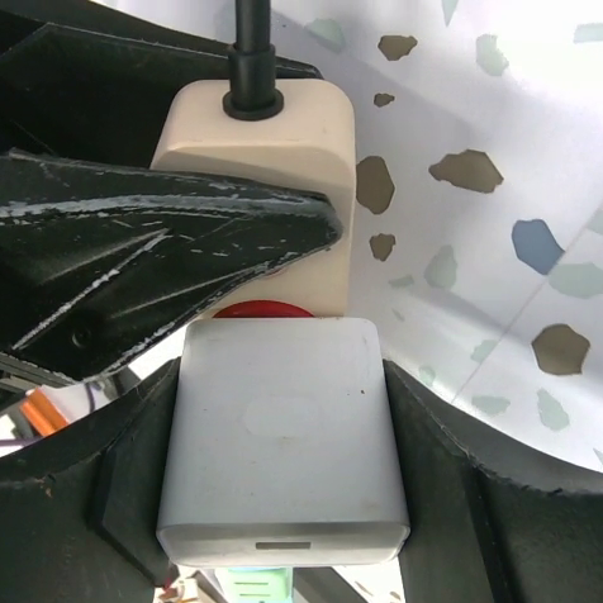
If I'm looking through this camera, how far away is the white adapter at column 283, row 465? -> It's 4.3 inches away.
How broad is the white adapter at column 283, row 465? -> It measures about 2.0 inches.
